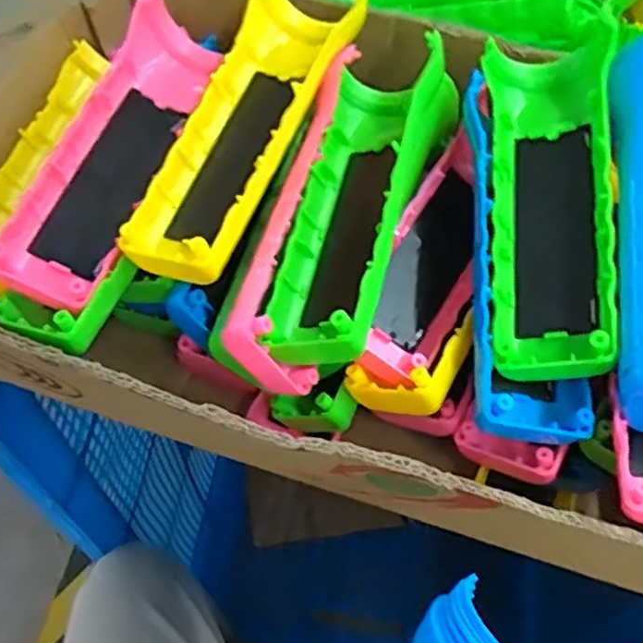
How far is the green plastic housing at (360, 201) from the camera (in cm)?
27.0
